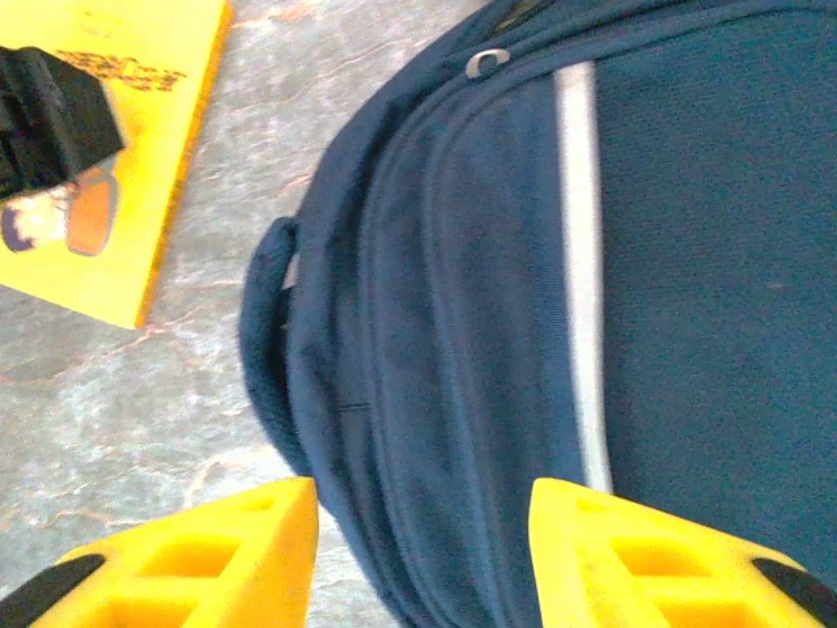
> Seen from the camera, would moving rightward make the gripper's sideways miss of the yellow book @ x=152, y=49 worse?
Yes.
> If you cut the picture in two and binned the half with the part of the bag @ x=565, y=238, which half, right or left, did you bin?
Right.
